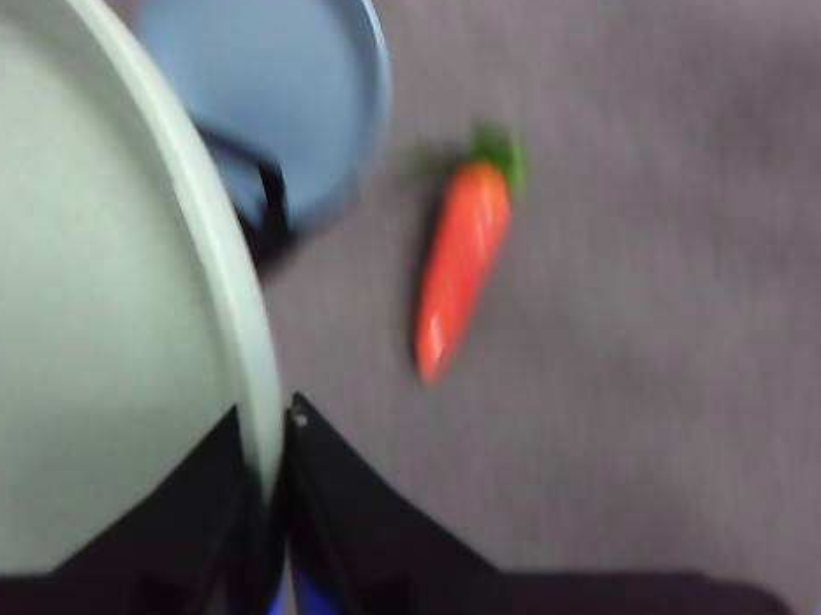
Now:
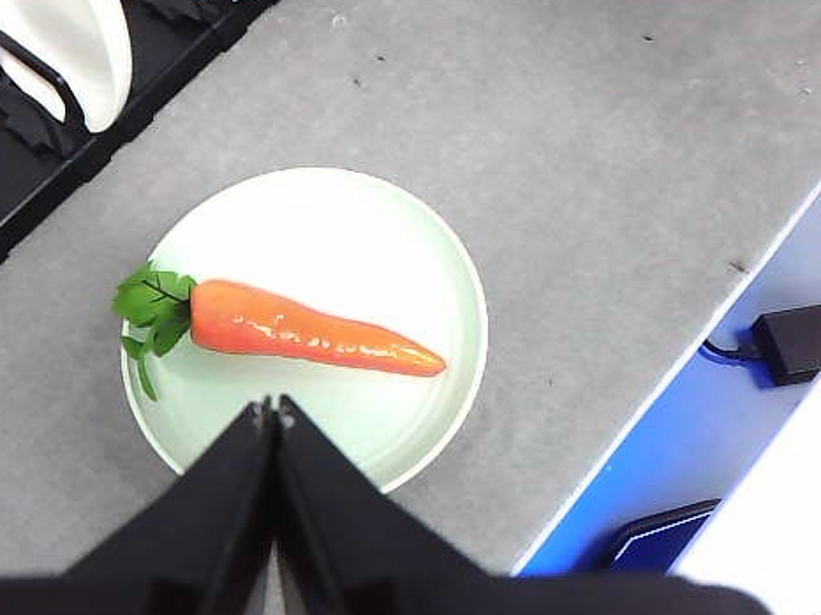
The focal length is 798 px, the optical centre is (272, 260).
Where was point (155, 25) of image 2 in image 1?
hidden
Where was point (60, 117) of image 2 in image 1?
hidden
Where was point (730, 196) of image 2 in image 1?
out of view
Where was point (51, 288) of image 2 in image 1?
hidden
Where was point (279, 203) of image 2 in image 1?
hidden
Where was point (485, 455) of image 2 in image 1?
out of view
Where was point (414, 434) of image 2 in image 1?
out of view
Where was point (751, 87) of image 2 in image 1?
out of view
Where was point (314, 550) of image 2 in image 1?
on the gripper
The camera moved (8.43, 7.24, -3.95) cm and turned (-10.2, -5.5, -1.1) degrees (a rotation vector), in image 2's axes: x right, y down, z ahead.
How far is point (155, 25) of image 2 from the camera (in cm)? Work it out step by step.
Same point in image 1: hidden, so can't triangulate
Estimated depth ≈ 58.4 cm
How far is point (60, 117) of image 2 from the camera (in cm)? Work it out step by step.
Same point in image 1: hidden, so can't triangulate
Estimated depth ≈ 52.6 cm
